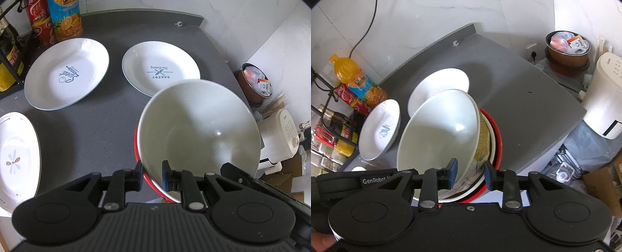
distant one of the spot at 402,193, the spot at 488,69 = The spot at 488,69
3D dist the spot at 426,200 to the spot at 402,193 = 1.4 cm
the spot at 382,54 camera range = 39.8 cm
the spot at 388,71 distance to camera = 45.9 cm
range the spot at 488,69 to the spot at 388,71 = 37.8 cm
lens-to-spot at 503,56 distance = 37.4 cm
the spot at 369,215 distance from lens = 4.0 cm
